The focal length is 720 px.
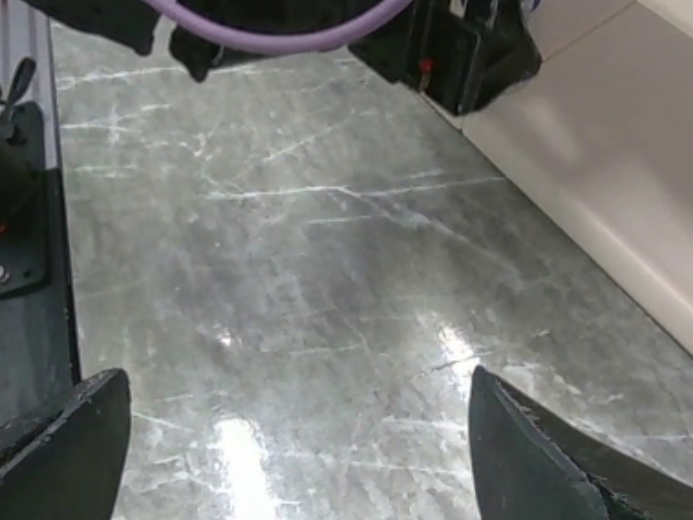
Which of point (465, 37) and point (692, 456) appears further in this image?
point (692, 456)

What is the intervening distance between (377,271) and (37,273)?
0.861 ft

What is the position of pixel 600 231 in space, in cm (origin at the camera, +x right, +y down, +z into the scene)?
(16.1, -1.8, 46.3)

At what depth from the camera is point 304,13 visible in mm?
340

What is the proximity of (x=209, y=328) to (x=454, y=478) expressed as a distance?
0.20m

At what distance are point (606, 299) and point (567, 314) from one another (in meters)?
0.03

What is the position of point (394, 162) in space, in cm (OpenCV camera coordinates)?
(3.6, -7.3, 55.0)

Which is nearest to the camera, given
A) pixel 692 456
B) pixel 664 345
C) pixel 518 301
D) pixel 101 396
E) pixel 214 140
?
pixel 101 396

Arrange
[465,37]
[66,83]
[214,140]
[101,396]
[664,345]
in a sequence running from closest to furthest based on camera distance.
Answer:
[101,396], [465,37], [664,345], [214,140], [66,83]

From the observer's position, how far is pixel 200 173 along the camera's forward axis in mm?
580

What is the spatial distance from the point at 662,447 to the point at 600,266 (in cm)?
12.0

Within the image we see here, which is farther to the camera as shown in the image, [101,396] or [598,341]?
[598,341]

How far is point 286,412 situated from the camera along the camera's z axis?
1.517 ft

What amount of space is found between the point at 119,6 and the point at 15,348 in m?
0.30

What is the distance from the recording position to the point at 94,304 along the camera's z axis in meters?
0.53

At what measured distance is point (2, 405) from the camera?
0.50m

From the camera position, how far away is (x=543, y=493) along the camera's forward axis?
94 millimetres

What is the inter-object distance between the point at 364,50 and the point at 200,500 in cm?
29.1

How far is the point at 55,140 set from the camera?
631 mm

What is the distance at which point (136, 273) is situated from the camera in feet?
1.78

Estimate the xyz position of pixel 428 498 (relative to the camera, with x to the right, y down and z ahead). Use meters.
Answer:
(0.048, 0.141, 0.419)

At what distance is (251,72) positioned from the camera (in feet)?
2.06
